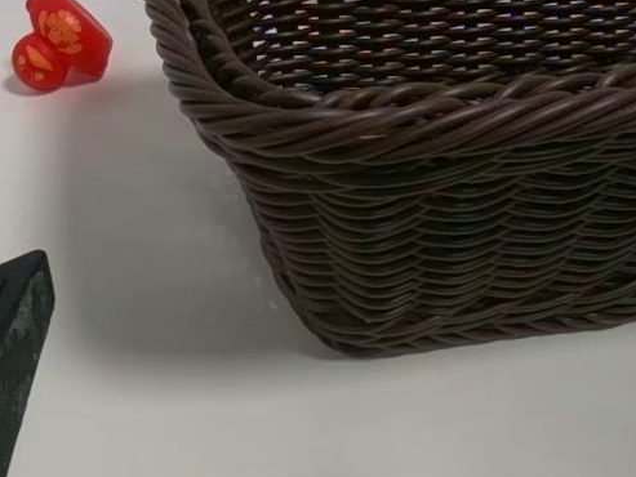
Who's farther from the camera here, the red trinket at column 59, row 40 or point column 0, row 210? When the red trinket at column 59, row 40 and point column 0, row 210 are compared by camera distance, the farther is the red trinket at column 59, row 40.
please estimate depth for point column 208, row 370 The distance from the camera to point column 208, row 370 is 29.6 centimeters.
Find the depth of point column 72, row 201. From the viewpoint of this photo, point column 72, row 201 is 38.1 centimeters away.
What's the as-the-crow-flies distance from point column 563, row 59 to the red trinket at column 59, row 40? The distance from point column 563, row 59 to the red trinket at column 59, row 40 is 26.9 centimeters.
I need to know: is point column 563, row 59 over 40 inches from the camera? no
